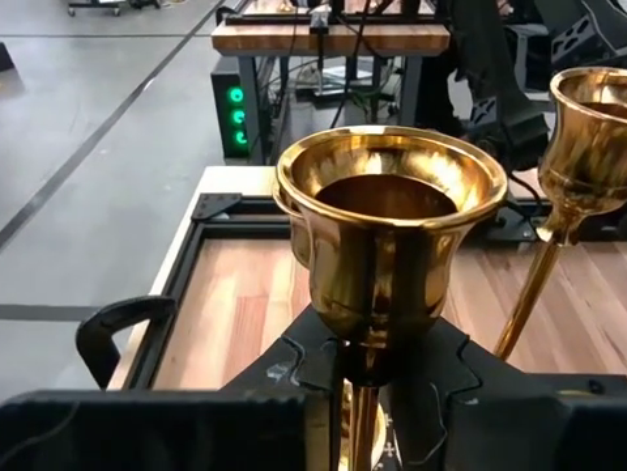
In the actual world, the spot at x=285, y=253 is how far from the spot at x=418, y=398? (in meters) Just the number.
0.48
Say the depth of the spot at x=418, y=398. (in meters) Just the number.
0.07
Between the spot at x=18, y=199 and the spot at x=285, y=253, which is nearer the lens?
spot at x=285, y=253
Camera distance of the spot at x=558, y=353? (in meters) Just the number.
0.44
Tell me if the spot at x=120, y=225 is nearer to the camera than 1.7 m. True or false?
false
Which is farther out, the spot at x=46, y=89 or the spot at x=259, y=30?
spot at x=46, y=89
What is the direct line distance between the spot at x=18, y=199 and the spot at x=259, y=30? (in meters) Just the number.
1.82
